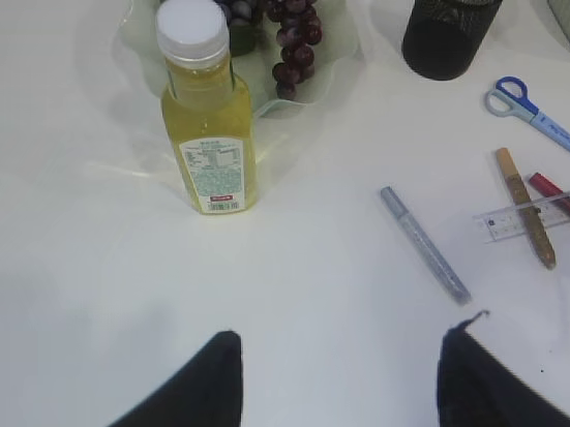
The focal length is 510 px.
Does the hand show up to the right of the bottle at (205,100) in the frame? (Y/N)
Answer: Y
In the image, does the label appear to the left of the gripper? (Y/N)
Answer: Y
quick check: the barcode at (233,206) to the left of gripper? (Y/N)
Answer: Y
